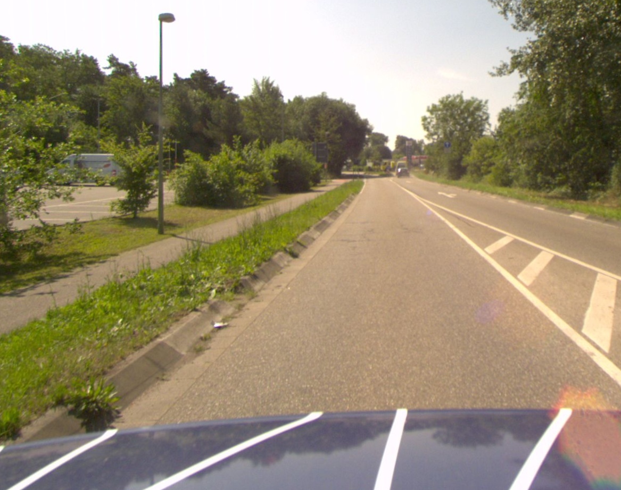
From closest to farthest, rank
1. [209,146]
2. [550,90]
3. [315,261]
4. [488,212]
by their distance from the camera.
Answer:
1. [315,261]
2. [488,212]
3. [550,90]
4. [209,146]

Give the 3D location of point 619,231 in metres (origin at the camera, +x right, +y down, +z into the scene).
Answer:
(7.92, -0.25, 11.23)

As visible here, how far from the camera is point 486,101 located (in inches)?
2080

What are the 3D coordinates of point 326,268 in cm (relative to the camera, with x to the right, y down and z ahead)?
(36, 37, 857)

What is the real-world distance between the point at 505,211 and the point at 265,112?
6497 centimetres

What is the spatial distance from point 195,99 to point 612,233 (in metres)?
74.7

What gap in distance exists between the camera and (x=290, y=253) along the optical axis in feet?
29.5

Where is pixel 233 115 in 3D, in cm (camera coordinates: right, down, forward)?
(-1012, -1826, 6942)

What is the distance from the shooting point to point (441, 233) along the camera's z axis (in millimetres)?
11445

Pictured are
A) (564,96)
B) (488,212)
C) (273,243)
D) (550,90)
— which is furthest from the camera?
(564,96)

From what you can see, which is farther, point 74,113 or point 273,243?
point 74,113

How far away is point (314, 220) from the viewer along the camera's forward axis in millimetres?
14248

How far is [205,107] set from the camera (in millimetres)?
79256

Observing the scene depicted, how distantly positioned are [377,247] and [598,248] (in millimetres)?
4444

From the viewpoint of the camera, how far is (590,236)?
1038cm

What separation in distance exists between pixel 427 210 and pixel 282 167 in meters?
20.3

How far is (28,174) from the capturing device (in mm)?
11671

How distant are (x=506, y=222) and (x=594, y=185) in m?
9.52

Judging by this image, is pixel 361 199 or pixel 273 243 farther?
pixel 361 199

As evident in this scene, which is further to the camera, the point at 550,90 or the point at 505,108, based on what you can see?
the point at 505,108

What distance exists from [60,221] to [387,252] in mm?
13555

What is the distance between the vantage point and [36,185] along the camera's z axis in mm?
12714

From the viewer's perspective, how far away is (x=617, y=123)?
17877 mm
